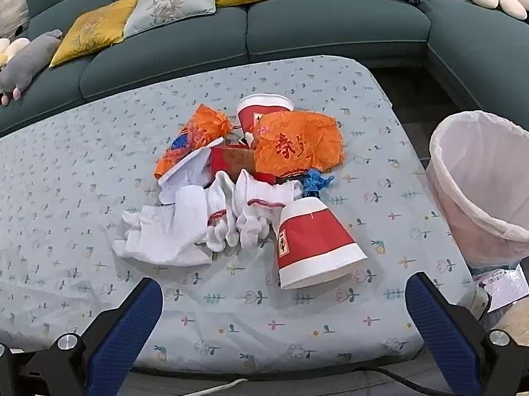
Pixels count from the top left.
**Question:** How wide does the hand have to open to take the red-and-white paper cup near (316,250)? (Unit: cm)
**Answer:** 7.5

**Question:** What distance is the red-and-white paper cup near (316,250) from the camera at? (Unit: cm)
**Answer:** 29.2

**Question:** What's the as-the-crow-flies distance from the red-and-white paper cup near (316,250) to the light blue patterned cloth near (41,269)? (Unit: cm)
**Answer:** 41.6

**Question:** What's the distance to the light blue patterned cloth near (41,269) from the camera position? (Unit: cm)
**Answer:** 34.2

